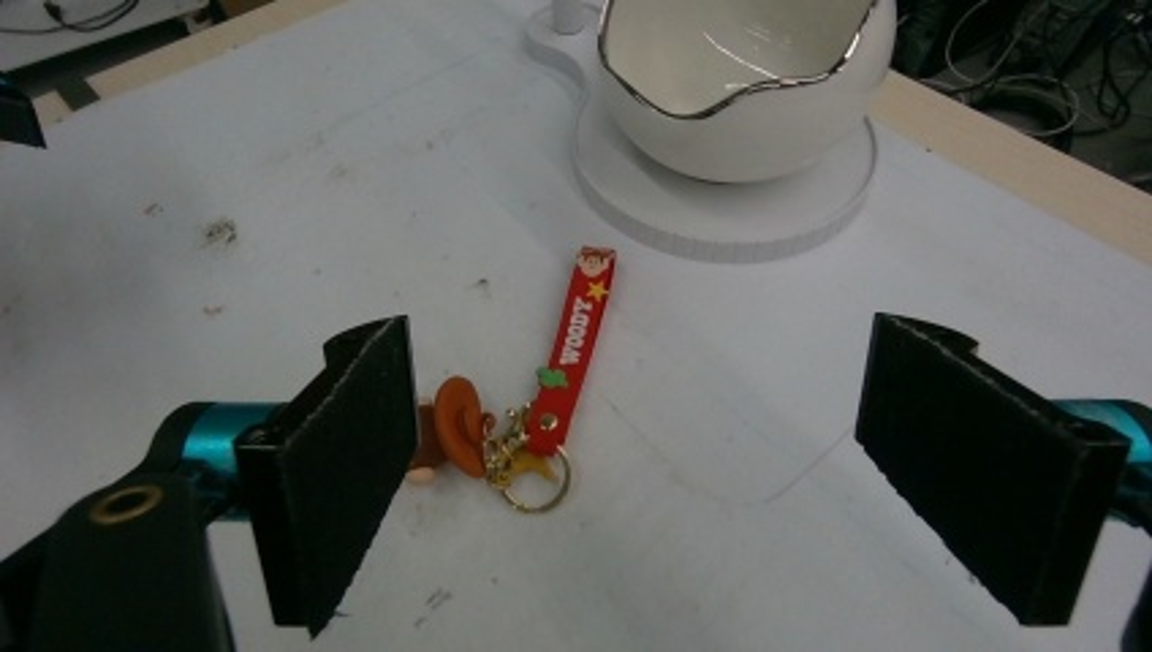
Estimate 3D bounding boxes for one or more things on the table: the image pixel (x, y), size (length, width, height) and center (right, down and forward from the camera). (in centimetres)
red keychain: [455, 427], [12.0, 5.5, 3.2], [-2.1, 1.2, 25.1] cm

